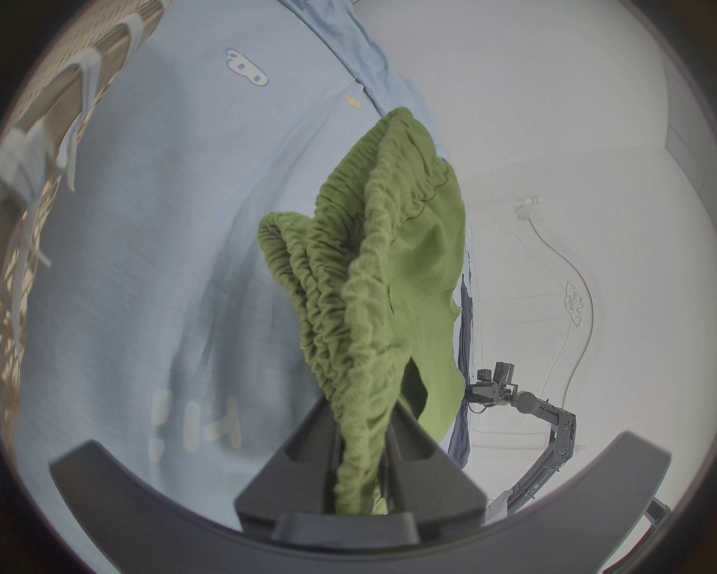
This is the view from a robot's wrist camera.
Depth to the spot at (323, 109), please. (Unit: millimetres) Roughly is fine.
Approximately 171 millimetres.
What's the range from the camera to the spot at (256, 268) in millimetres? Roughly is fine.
Approximately 102 millimetres.
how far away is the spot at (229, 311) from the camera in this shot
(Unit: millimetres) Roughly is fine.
Approximately 86 millimetres.
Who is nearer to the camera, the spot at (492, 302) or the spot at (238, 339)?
The spot at (238, 339).
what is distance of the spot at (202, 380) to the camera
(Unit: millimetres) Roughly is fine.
Approximately 68 millimetres.
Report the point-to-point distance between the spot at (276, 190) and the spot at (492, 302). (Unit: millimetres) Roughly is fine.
Approximately 1125 millimetres.
